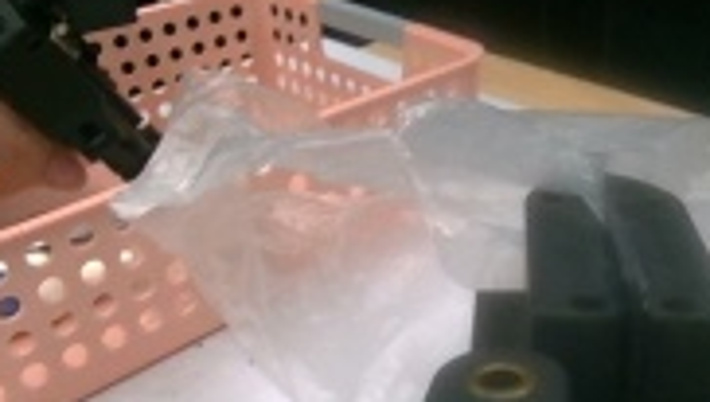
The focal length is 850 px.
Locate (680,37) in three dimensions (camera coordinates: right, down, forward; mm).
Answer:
(651, -331, 1618)

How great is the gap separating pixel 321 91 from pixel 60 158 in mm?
177

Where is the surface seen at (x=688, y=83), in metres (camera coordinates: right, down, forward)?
(0.697, -0.248, 1.687)

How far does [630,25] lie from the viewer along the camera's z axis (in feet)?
5.123

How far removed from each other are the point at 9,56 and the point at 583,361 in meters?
0.351

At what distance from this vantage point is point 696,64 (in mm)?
1665

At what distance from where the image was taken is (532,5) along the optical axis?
149.8cm

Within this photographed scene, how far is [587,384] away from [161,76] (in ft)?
1.623

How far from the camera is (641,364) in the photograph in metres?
0.076

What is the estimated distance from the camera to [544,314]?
79mm

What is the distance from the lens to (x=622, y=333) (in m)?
0.079

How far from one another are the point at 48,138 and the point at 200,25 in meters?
0.170

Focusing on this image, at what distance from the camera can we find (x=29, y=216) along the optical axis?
490mm

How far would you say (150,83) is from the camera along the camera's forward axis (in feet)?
1.785

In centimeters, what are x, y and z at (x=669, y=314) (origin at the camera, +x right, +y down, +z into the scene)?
(2.9, 1.0, 7.5)

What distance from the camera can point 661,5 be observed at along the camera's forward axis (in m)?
1.569
